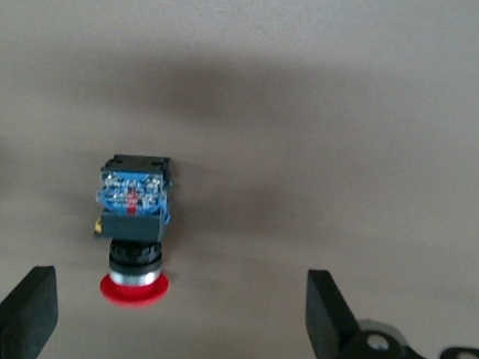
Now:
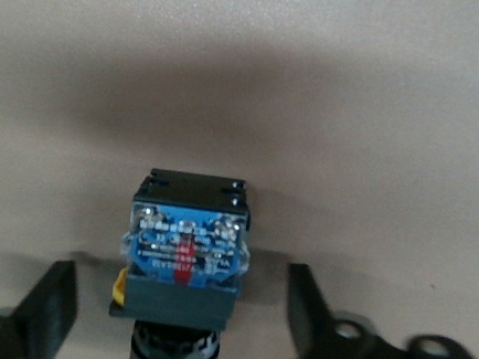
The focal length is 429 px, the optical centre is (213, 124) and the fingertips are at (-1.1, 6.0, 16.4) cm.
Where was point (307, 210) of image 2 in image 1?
[208, 172]
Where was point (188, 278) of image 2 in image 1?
[134, 211]
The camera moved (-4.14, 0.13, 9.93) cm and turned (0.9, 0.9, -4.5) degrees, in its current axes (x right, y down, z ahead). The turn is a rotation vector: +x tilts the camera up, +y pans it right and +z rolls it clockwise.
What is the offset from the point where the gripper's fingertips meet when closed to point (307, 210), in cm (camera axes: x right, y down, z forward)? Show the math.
Same point in image 1: (208, 172)
Lens distortion: small
Without the rotation = (208, 172) rotated by (-0.9, -0.9, 4.5) degrees = (197, 178)
Shift in x = 197 - 307 = -110 px
Pixels from centre = 197 - 213 = -16 px
Depth = (focal length * move right - pixels from centre * move ahead) / shift = (429 * (-4.14) - (-16) * 9.93) / (-110) = (-1776.06 - (-158.88)) / (-110) = -1617.18 / (-110) = 14.7 cm
Right of the camera = (x - centre x) * depth / focal length = (307 - 213) * 14.7 / 429 = 3.2 cm
Down from the camera = (y - centre y) * depth / focal length = (210 - 124) * 14.7 / 429 = 2.9 cm
From the fingertips = (right, down, depth) - fingertips = (3.2, 2.9, 14.7) - (-1.1, 6.0, 16.4) = (4.3, -3.1, -1.7) cm
Between the fingers? no
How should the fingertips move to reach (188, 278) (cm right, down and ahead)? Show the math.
Same point in image 1: (134, 211)
Lens distortion: small
Without the rotation = (134, 211) rotated by (-0.9, -0.9, 4.5) degrees = (120, 212)
Shift in x = 120 - 188 = -68 px
Pixels from centre = 120 - 213 = -93 px
Depth = (focal length * move right - pixels from centre * move ahead) / shift = (429 * (-4.14) - (-93) * 9.93) / (-68) = (-1776.06 - (-923.49)) / (-68) = -852.57 / (-68) = 12.5 cm
Right of the camera = (x - centre x) * depth / focal length = (188 - 213) * 12.5 / 429 = -0.7 cm
Down from the camera = (y - centre y) * depth / focal length = (278 - 124) * 12.5 / 429 = 4.5 cm
From the fingertips = (right, down, depth) - fingertips = (-0.7, 4.5, 12.5) - (-1.1, 6.0, 16.4) = (0.4, -1.5, -3.9) cm
Between the fingers? no
